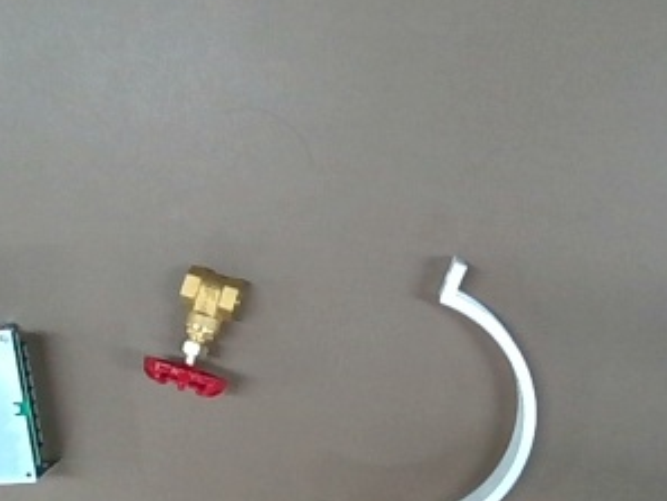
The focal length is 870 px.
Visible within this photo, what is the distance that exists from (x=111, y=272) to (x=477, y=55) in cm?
25.8

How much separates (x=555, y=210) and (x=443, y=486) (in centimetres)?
18.8

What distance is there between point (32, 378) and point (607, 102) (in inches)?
15.60

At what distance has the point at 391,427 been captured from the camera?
55.0 centimetres

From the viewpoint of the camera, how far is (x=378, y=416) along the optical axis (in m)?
0.55

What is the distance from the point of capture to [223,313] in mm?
527

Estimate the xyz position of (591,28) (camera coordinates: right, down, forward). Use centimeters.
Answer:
(14.8, -12.6, 52.1)

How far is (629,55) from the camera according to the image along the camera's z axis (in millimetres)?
522

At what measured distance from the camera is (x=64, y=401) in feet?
1.84

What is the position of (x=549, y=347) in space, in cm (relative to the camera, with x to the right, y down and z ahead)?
(13.4, 6.1, 54.0)

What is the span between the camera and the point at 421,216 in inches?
21.13

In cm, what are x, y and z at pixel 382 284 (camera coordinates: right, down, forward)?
(3.0, 2.2, 54.2)

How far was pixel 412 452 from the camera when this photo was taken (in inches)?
21.71

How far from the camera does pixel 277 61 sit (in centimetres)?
53.3

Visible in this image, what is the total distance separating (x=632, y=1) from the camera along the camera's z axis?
1.703 ft

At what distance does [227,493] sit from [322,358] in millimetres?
112

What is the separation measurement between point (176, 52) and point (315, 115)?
91 millimetres

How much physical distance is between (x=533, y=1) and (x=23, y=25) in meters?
0.30
